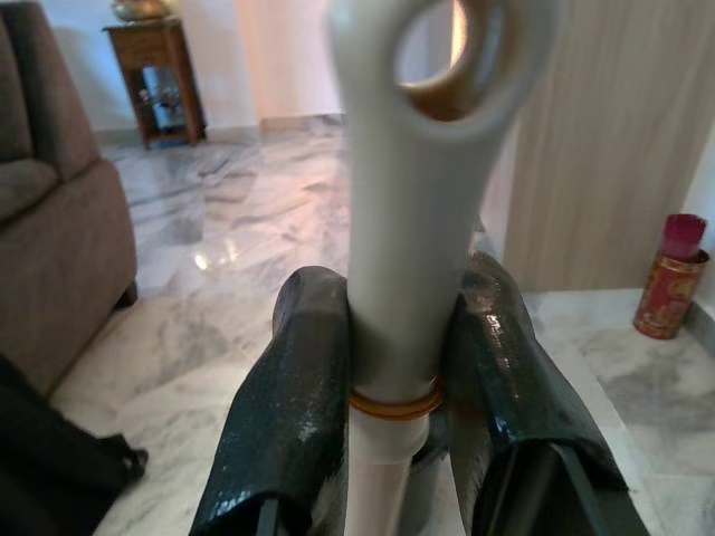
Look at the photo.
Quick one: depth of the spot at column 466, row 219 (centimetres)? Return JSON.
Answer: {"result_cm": 7.1}
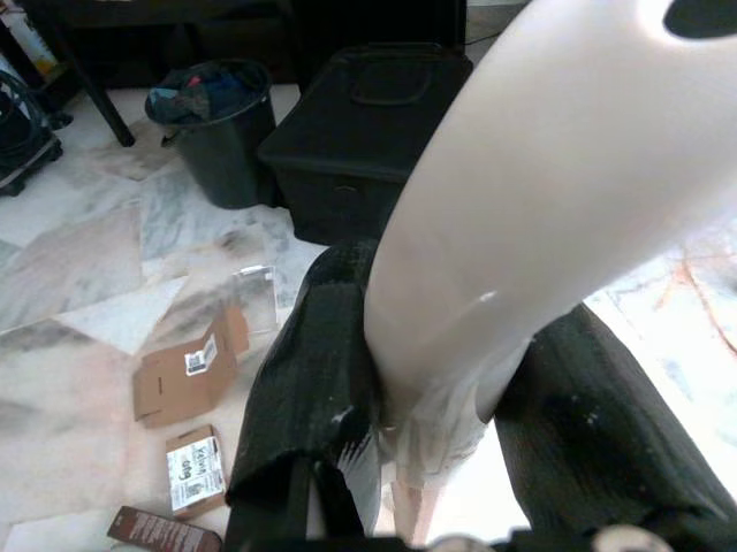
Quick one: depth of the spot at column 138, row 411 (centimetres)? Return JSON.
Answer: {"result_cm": 85.8}
